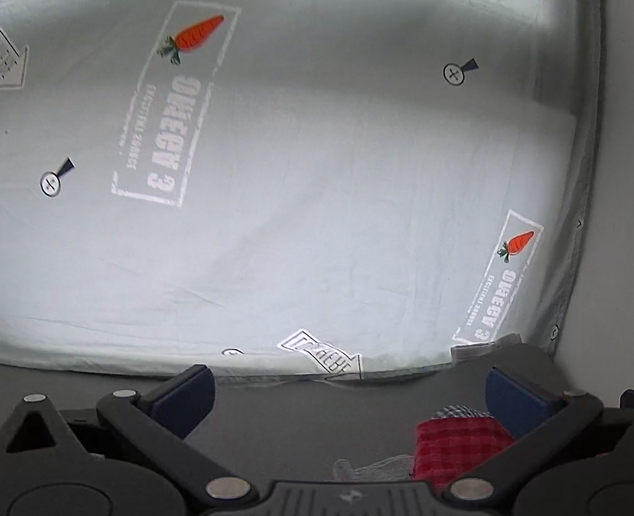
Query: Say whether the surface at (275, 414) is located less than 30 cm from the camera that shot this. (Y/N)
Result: N
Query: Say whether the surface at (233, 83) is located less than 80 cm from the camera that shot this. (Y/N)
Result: Y
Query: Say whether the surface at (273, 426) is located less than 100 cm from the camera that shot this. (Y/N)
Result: Y
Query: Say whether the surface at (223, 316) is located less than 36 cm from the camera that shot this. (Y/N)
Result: N
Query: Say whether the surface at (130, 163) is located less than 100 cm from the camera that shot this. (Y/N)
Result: Y
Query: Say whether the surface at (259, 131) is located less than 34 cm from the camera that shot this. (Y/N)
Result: N
